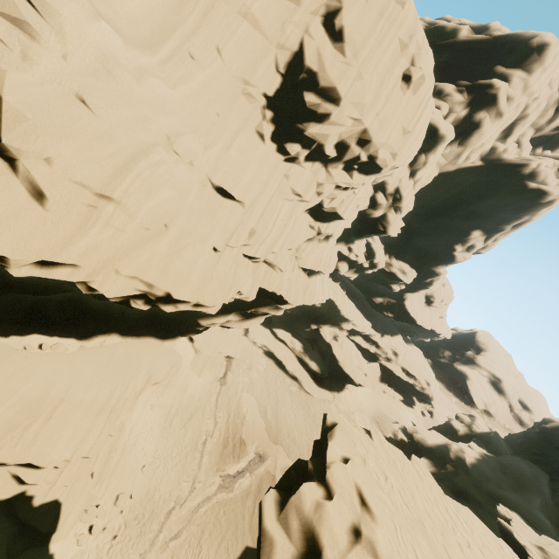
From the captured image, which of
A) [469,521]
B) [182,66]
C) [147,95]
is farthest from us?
[469,521]

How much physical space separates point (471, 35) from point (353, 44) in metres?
24.6

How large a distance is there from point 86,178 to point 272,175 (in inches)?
382

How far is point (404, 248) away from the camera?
42.1 m

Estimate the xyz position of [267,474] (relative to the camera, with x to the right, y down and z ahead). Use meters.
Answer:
(-1.03, 17.12, 24.52)

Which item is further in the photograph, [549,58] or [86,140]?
[549,58]

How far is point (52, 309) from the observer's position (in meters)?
18.3

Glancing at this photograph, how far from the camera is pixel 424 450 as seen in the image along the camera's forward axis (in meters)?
31.2

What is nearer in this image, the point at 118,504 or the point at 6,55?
the point at 6,55

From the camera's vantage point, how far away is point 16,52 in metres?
5.41

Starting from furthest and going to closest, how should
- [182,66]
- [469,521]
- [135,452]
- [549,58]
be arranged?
[549,58] > [135,452] > [469,521] > [182,66]

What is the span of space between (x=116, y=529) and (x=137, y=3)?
26.2 metres

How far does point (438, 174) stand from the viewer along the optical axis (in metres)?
32.6

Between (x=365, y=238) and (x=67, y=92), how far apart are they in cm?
3063

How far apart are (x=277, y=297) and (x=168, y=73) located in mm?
13135

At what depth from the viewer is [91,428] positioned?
704 inches

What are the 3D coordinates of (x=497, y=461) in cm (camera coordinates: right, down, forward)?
(2363, 1975, 3031)

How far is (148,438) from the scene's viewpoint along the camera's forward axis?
22.0 meters

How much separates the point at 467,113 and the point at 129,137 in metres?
32.6

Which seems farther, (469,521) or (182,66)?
(469,521)

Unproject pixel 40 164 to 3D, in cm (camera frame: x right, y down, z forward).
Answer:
(-476, -229, 557)

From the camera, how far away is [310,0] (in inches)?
488

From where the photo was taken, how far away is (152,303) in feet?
30.3
